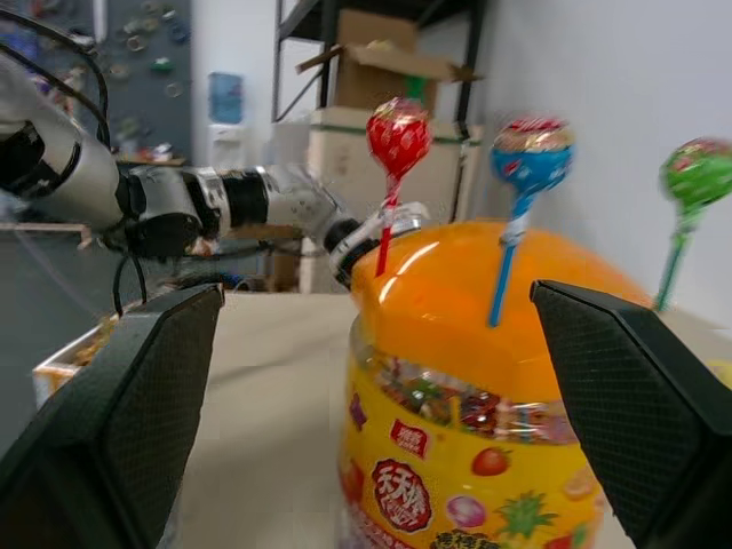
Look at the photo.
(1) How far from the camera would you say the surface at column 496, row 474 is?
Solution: Close to 18.7 centimeters.
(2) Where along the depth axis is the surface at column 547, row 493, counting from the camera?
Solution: It's about 18.7 centimeters away.
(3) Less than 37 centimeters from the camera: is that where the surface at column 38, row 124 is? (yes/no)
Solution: Yes.
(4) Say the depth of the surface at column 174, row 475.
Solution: It's 7.2 centimeters away.
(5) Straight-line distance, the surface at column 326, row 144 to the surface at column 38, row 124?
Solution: Roughly 87.4 centimeters.
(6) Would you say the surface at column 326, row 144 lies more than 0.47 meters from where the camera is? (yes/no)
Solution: Yes.
